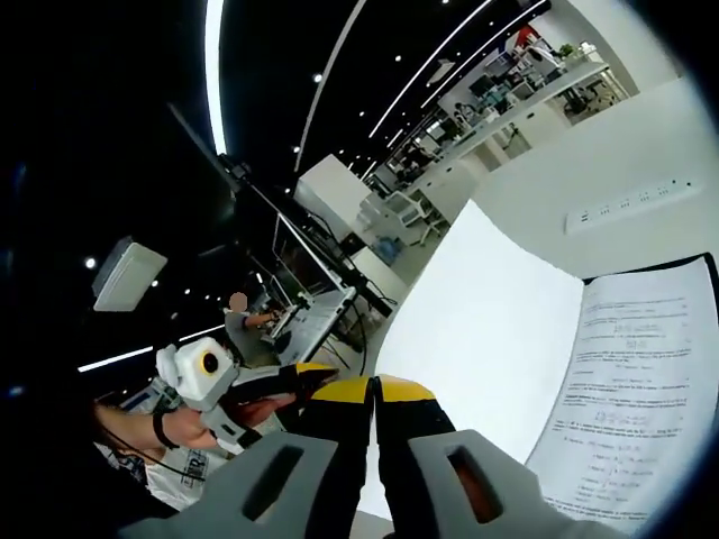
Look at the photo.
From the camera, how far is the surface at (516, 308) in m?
0.280
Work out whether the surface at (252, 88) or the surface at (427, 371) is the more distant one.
surface at (252, 88)
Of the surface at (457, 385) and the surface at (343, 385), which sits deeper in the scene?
surface at (457, 385)
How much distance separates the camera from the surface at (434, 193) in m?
2.721
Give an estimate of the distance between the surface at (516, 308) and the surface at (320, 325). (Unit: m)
0.414
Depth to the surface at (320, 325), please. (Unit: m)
0.537
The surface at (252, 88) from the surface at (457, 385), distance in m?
3.126
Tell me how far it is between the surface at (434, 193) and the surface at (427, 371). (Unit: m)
2.736
